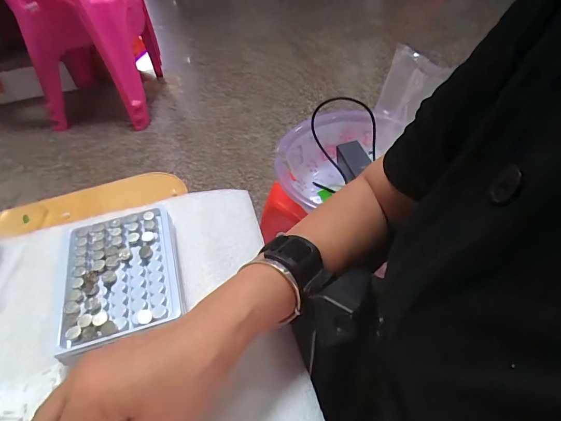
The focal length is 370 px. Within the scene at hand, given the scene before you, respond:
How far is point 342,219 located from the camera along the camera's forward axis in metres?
0.327

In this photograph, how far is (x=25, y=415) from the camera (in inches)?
10.41

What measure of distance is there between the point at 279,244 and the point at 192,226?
0.130m

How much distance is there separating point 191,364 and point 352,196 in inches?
7.96

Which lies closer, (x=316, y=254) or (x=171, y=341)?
(x=171, y=341)

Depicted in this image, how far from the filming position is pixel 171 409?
0.685ft

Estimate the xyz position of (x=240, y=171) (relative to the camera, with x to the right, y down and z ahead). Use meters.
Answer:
(-0.170, -0.168, 1.605)

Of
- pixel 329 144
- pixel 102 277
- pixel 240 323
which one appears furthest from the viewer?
pixel 329 144

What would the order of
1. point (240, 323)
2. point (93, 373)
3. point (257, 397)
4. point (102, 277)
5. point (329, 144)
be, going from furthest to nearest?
point (329, 144)
point (102, 277)
point (257, 397)
point (240, 323)
point (93, 373)

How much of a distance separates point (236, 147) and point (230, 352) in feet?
5.063

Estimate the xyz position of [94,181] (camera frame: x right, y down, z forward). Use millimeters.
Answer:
(-828, -128, 1666)

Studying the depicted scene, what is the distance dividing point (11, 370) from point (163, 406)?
16.9cm

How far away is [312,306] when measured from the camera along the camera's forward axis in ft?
0.909

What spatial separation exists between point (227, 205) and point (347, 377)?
0.688 feet

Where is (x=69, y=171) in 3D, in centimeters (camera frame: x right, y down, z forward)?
(-98.2, -18.0, 173.9)

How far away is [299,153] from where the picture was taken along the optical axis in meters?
0.774

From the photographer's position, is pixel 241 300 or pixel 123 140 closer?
pixel 241 300

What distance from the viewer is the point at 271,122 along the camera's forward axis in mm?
1841

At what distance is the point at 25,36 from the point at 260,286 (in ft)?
7.304

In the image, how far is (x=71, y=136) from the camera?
1835mm

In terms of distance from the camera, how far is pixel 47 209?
17.20 inches

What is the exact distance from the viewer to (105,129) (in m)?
1.860

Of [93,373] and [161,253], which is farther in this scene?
[161,253]
